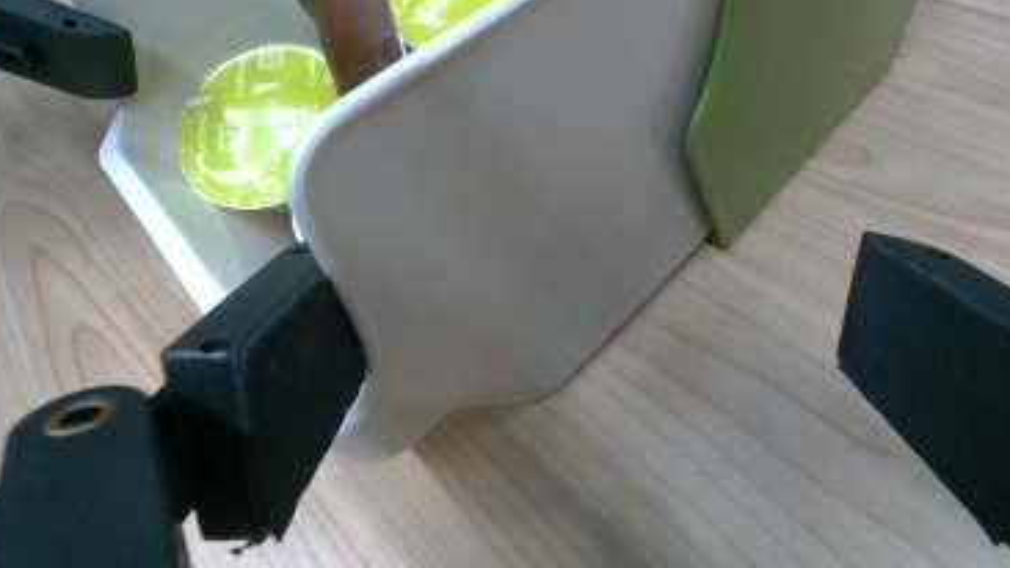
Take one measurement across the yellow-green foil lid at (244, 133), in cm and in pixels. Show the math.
Actual size ≈ 4.7 cm
Edges: (212, 200), (288, 44)
Size in the image = √((288 − 212)² + (200 − 44)²) = 174 px
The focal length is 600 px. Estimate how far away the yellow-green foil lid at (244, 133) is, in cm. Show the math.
Distance = focal length × actual size / size in the image = 600 × 4.7 / 174 = 16.2 cm
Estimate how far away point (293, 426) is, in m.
0.065
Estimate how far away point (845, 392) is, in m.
0.154
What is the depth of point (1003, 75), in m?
0.225
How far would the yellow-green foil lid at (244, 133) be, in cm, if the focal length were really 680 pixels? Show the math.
Distance = focal length × actual size / size in the image = 680 × 4.7 / 174 = 18.4 cm
